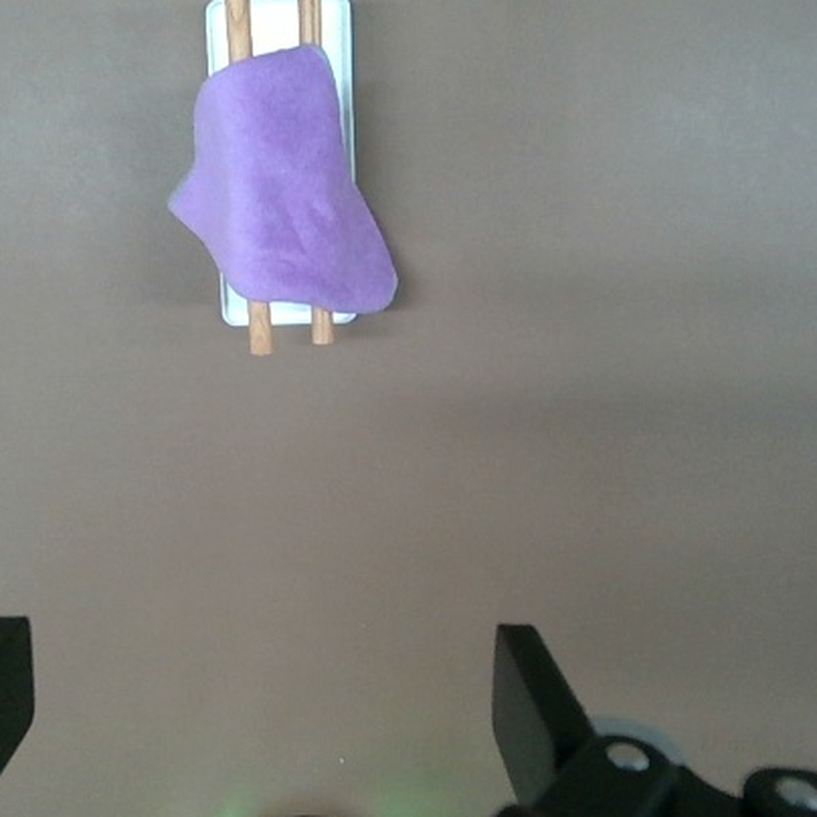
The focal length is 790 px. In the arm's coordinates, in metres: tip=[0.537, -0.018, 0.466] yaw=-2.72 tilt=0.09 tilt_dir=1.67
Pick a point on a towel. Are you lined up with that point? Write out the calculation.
Towel: pixel (271, 199)
Spot straight below the gripper: (320, 344)
Error right in the picture ≈ -0.025 m
Error up in the picture ≈ 0.109 m
Picture right, in the arm's axes = (cos(yaw), sin(yaw)) = (cos(-2.72), sin(-2.72)) = (-0.912, -0.409)
Picture up, in the arm's axes = (-sin(yaw), cos(yaw)) = (0.409, -0.912)
Move = error right · picture right + error up · picture up = -0.025 · (-0.912, -0.409) + 0.109 · (0.409, -0.912) = (0.067, -0.089) m
Target = tip + move = (0.537, -0.018) + (0.067, -0.089) = (0.604, -0.107) m
Distance to move = √(0.067² + (-0.089)²) = 0.111 m
Lined up (within 0.02 m)? 0.111 ≥ 0.02, so no
